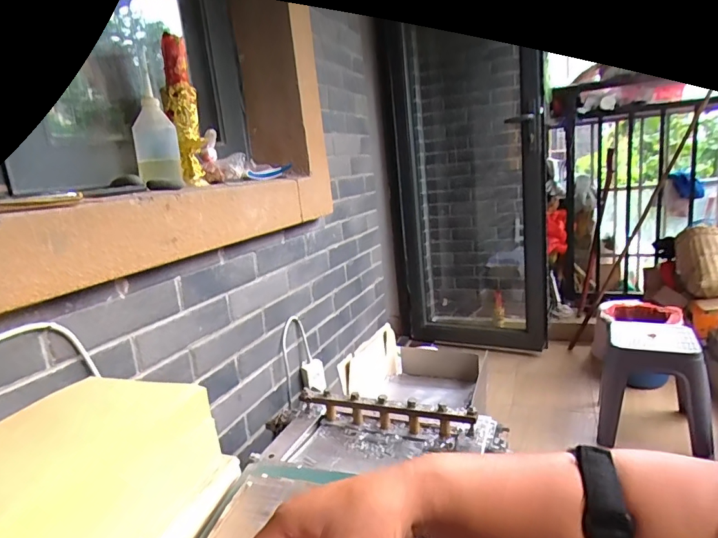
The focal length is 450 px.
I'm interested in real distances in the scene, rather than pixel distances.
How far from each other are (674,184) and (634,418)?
3.889 feet

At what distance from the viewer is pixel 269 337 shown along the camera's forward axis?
1090 millimetres

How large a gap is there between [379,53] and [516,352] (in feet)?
5.893

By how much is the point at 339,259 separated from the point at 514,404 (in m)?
0.855

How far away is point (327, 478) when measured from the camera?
1.695 feet

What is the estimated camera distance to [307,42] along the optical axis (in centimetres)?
116.0

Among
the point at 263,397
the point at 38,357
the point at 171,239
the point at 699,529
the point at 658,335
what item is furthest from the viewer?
the point at 658,335

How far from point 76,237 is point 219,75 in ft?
2.163

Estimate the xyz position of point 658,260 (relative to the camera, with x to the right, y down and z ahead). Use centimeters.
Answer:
(147.0, -4.0, 222.9)

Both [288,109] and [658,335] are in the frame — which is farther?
[658,335]

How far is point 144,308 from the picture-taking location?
2.419ft

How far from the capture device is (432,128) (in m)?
2.554

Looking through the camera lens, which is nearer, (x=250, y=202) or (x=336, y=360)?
(x=250, y=202)

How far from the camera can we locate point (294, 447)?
726 millimetres

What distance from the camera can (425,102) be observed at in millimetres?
2531

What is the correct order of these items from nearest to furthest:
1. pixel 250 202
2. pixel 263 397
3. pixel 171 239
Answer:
1. pixel 171 239
2. pixel 250 202
3. pixel 263 397

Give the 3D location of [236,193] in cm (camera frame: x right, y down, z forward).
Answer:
(-23.6, -14.5, 87.6)

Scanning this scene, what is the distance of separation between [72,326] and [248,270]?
0.428 meters

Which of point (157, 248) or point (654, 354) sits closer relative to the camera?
point (157, 248)

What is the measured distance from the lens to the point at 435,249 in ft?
9.436

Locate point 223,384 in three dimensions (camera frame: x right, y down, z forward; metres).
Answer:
(-0.273, 0.231, 0.913)

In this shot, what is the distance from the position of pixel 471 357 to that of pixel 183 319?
0.603m

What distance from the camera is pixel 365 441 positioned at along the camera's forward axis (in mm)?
717
